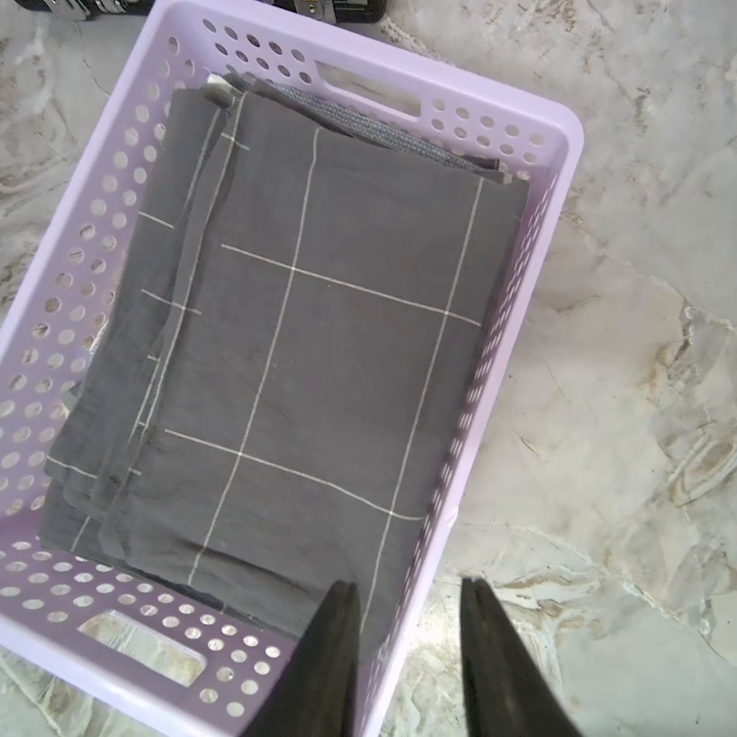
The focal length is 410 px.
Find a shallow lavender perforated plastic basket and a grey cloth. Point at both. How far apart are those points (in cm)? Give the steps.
Shallow lavender perforated plastic basket: at (21, 592), depth ≈ 20.4 cm
Grey cloth: at (250, 449), depth ≈ 22.0 cm
Difference across the image ≈ 12.5 cm
Depth difference = 22.0 − 20.4 = 1.6 cm
Straight-line distance = √(difference across the image² + depth difference²) = √(12.5² + 1.6²) = 12.6 cm
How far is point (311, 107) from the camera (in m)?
0.242
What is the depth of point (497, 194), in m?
0.223
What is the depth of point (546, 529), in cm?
27.1
